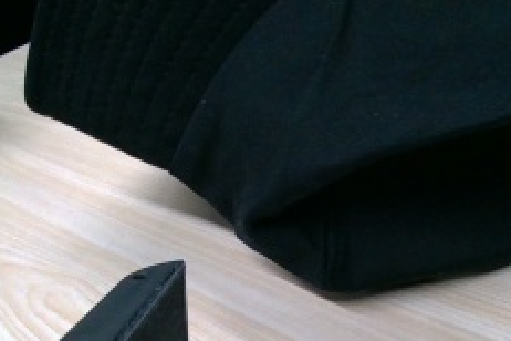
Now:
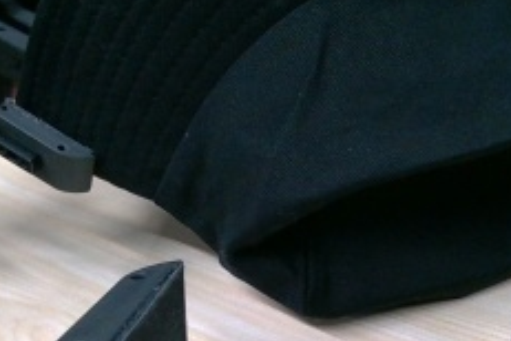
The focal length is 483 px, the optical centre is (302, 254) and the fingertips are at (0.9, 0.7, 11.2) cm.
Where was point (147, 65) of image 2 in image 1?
[162, 27]
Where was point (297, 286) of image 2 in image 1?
[316, 260]
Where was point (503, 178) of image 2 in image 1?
out of view
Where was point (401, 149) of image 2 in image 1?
[430, 114]
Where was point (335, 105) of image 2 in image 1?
[360, 68]
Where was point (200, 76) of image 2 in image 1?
[219, 37]
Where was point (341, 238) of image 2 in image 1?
[363, 209]
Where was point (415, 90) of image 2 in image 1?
[445, 52]
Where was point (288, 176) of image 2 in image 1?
[310, 142]
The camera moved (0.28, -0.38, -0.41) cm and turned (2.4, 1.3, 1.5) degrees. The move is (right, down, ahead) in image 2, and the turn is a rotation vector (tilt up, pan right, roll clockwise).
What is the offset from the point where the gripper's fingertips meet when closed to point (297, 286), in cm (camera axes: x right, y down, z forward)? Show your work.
Same point in image 1: (316, 260)
Lens distortion: small
Without the rotation = (316, 260) rotated by (-2.4, -1.3, -1.5) degrees = (305, 280)
Parallax in x = 305 - 297 = 8 px, too small to triangulate
Estimated depth: about 17.2 cm
Right of the camera = (x - centre x) * depth / focal length = (297 - 302) * 17.2 / 483 = -0.2 cm
Down from the camera = (y - centre y) * depth / focal length = (286 - 254) * 17.2 / 483 = 1.1 cm
Offset = (right, down, depth) - fingertips = (-0.2, 1.1, 17.2) - (0.9, 0.7, 11.2) = (-1.1, 0.4, 6.0) cm
Would closing now pinch that exact spot? no
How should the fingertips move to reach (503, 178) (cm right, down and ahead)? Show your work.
Same point in image 1: out of view, so can't triangulate
Estimated depth: about 17.3 cm
Right of the camera = (x - centre x) * depth / focal length = (503 - 302) * 17.3 / 483 = 7.2 cm
Down from the camera = (y - centre y) * depth / focal length = (178 - 254) * 17.3 / 483 = -2.7 cm
Offset = (right, down, depth) - fingertips = (7.2, -2.7, 17.3) - (0.9, 0.7, 11.2) = (6.3, -3.4, 6.1) cm
Would closing now pinch that exact spot? no
